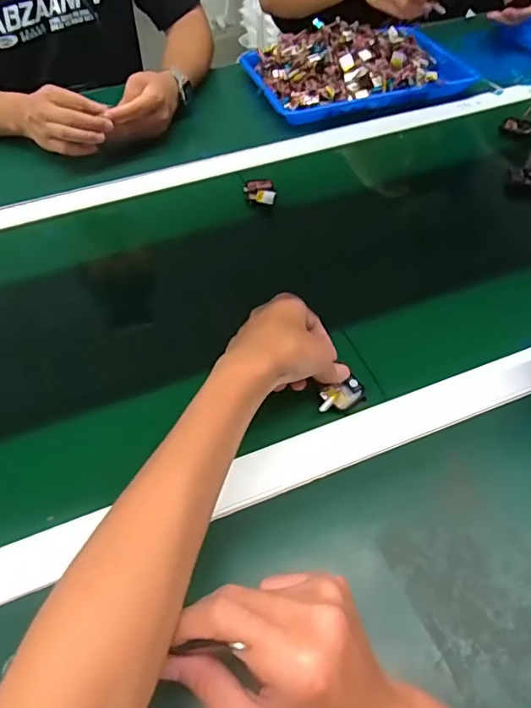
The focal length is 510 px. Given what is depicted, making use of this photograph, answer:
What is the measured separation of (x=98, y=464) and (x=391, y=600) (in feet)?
1.090

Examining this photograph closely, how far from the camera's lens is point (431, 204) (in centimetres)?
128.2

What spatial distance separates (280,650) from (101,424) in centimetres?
37.2

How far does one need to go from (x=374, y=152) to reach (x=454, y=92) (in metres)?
0.167

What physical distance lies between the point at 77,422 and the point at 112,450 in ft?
0.166

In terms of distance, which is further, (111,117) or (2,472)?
(111,117)

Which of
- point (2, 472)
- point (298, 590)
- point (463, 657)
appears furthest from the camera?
point (2, 472)

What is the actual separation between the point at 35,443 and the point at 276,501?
253 mm

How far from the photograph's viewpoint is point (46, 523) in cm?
49.0

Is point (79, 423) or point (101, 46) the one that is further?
point (101, 46)

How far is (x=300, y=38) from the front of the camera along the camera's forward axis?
832 mm

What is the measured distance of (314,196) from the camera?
3.211 feet

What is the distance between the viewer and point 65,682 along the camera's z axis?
0.197m

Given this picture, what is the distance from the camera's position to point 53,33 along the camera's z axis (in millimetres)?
815

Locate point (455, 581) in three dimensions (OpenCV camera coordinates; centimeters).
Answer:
(13.3, 15.9, 35.5)

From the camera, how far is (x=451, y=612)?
0.343 meters

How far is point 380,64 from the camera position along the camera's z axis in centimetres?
76.9

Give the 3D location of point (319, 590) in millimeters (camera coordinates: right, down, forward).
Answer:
(28, 125, 269)

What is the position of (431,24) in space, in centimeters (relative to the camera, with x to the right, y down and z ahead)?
(39.3, -77.9, 120.1)

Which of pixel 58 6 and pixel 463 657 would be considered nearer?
pixel 463 657

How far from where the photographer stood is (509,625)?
0.337 m

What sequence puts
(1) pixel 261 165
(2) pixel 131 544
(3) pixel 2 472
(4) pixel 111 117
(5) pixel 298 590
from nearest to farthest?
(2) pixel 131 544, (5) pixel 298 590, (3) pixel 2 472, (4) pixel 111 117, (1) pixel 261 165

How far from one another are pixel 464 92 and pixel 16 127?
670mm
